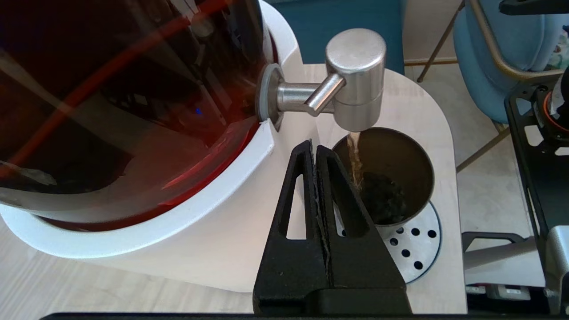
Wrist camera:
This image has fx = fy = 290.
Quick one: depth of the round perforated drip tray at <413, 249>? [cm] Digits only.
29.2
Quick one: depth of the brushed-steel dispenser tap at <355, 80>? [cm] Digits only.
12.5
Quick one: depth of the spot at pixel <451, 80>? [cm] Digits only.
127.2
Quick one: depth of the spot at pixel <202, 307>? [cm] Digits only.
36.0
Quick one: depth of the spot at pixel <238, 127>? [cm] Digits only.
14.5
